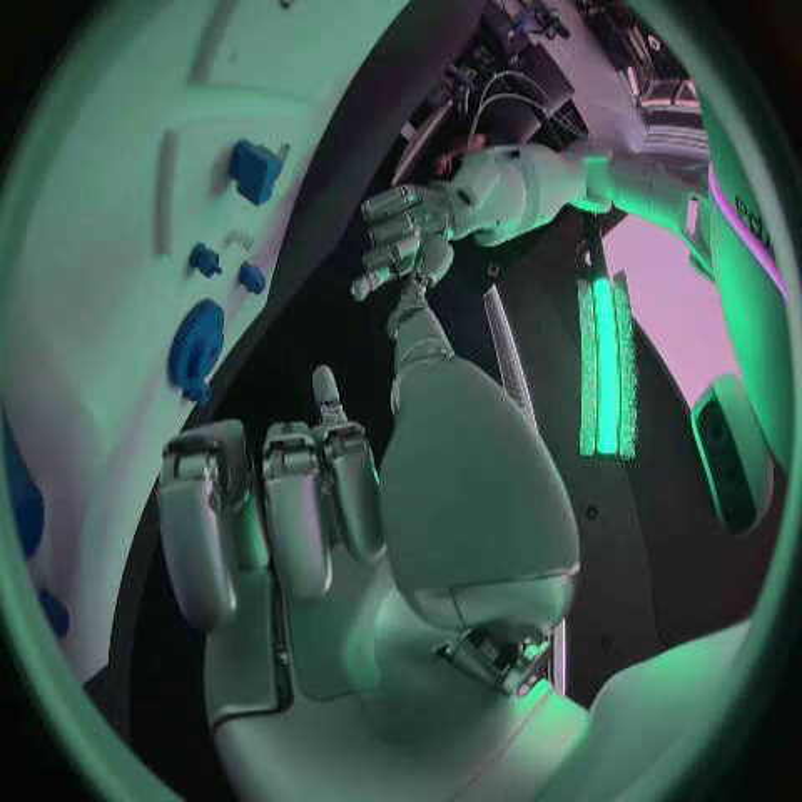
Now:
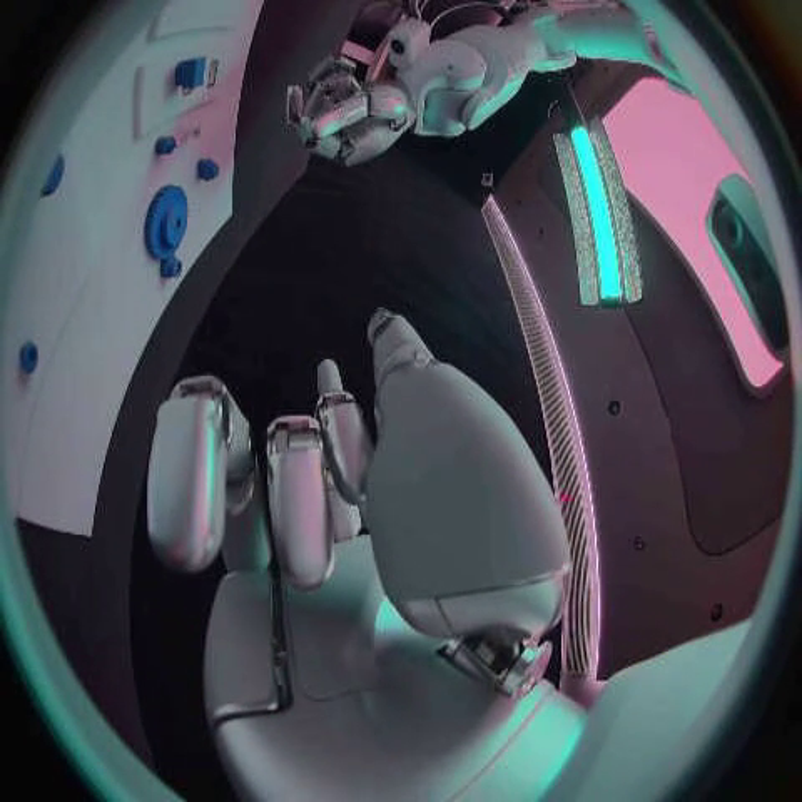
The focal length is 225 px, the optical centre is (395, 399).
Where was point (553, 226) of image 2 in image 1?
[551, 327]
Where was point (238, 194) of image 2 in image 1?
[272, 284]
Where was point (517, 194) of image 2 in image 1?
[520, 289]
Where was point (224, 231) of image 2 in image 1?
[252, 323]
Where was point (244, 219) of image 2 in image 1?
[273, 305]
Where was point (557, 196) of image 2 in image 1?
[557, 298]
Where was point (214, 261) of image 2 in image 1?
[237, 354]
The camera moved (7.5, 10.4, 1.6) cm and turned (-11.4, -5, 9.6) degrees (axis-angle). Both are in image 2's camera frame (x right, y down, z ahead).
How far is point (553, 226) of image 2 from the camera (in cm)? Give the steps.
Same point in image 1: (551, 327)
Lens distortion: too large to triangulate
Estimated depth ≈ 144.2 cm
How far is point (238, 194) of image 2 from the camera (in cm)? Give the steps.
Same point in image 1: (272, 284)
Lens distortion: too large to triangulate
Estimated depth ≈ 24.8 cm
